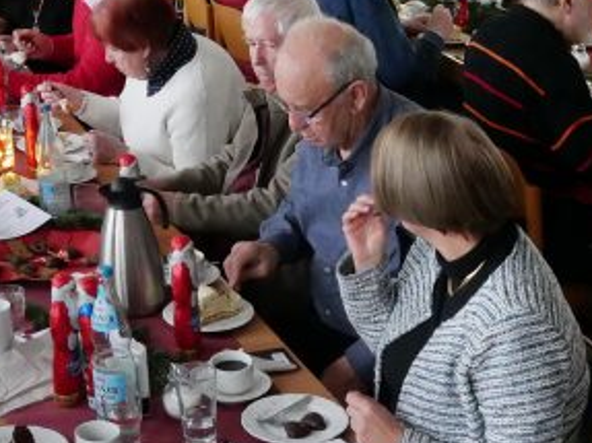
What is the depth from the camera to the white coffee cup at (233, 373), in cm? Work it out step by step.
Edges: (213, 374), (257, 374)
Physical size across the line of sight ≈ 9.0 cm
Size in the image = 257 - 213 = 44 px
Focal length ≈ 1560 px
Depth = focal length * physical size / size in the image = 1560 * 9.0 / 44 = 319.1 cm
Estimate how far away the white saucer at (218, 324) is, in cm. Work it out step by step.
Edges: (160, 318), (254, 315)
Physical size across the line of sight ≈ 21.3 cm
Size in the image = sqrt((254 - 160)^2 + (318 - 315)^2) = 94 px
Depth = focal length * physical size / size in the image = 1560 * 21.3 / 94 = 353.5 cm
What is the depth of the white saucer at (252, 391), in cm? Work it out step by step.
Edges: (215, 390), (273, 382)
Physical size across the line of sight ≈ 11.8 cm
Size in the image = sqrt((273 - 215)^2 + (390 - 382)^2) = 59 px
Depth = focal length * physical size / size in the image = 1560 * 11.8 / 59 = 312.0 cm
